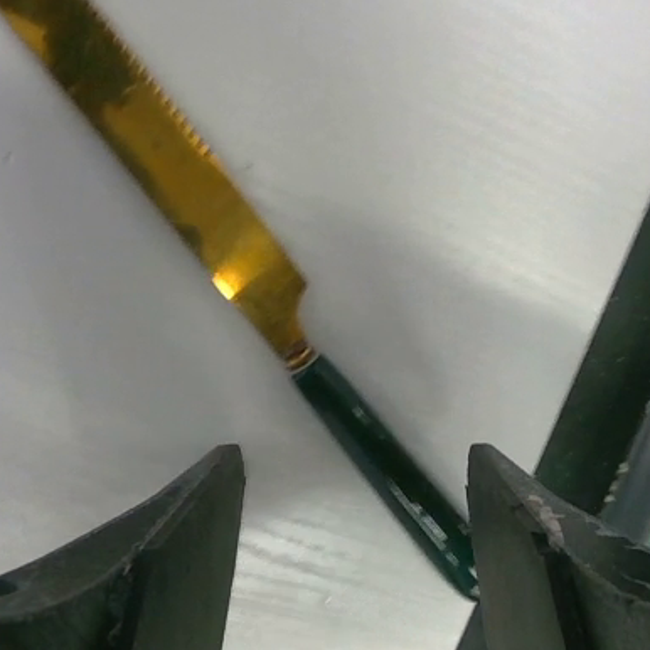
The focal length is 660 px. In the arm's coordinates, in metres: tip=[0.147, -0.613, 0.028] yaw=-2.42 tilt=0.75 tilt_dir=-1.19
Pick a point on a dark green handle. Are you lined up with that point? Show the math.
Dark green handle: pixel (394, 482)
Spot straight below the gripper: (348, 453)
Offset right in the picture ≈ 0.011 m
Offset up in the picture ≈ -0.008 m
Picture right, in the arm's axes = (cos(yaw), sin(yaw)) = (cos(-2.42), sin(-2.42)) = (-0.751, -0.661)
Picture up, in the arm's axes = (-sin(yaw), cos(yaw)) = (0.661, -0.751)
Move = offset right × picture right + offset up × picture up = 0.011 × (-0.751, -0.661) + (-0.008) × (0.661, -0.751) = (-0.014, -0.001) m
New position = tip + move = (0.147, -0.613) + (-0.014, -0.001) = (0.133, -0.614) m
Length of the move = √((-0.014)² + (-0.001)²) = 0.014 m
Lined up (within 0.02 m)? 0.014 < 0.02, so yes
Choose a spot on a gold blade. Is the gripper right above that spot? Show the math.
Gold blade: pixel (157, 145)
Spot straight below the gripper: (348, 453)
Offset right in the picture ≈ -0.038 m
Offset up in the picture ≈ 0.067 m
Picture right, in the arm's axes = (cos(yaw), sin(yaw)) = (cos(-2.42), sin(-2.42)) = (-0.751, -0.661)
Picture up, in the arm's axes = (-sin(yaw), cos(yaw)) = (0.661, -0.751)
Move = offset right × picture right + offset up × picture up = -0.038 × (-0.751, -0.661) + 0.067 × (0.661, -0.751) = (0.073, -0.025) m
New position = tip + move = (0.147, -0.613) + (0.073, -0.025) = (0.220, -0.638) m
Length of the move = √(0.073² + (-0.025)²) = 0.077 m
Lined up (within 0.02 m)? 0.077 ≥ 0.02, so no
